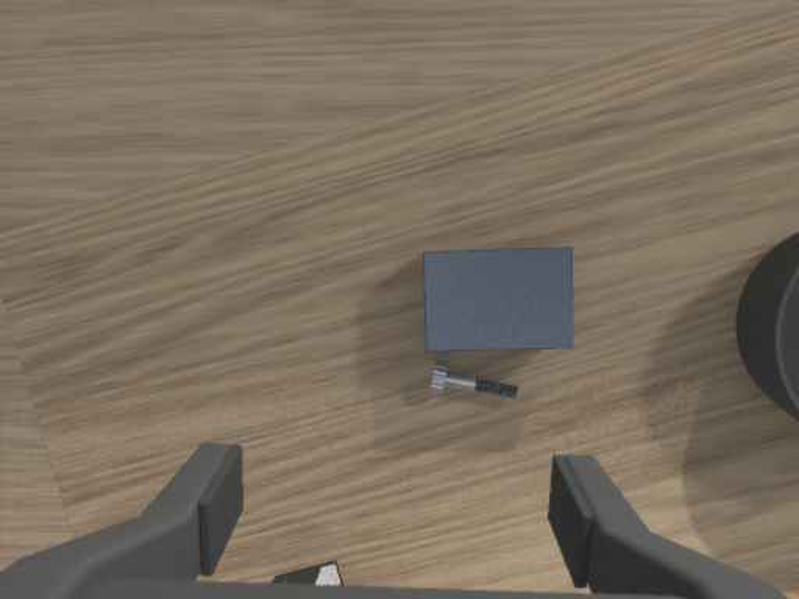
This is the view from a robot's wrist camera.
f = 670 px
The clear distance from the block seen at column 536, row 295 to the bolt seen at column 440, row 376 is 1 centimetre.
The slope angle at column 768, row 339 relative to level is 89°.
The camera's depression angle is 85°.
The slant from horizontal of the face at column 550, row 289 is 0°.
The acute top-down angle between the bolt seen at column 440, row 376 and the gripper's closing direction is 9°.
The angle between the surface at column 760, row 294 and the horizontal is 84°.
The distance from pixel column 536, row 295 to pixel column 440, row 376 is 7 centimetres.
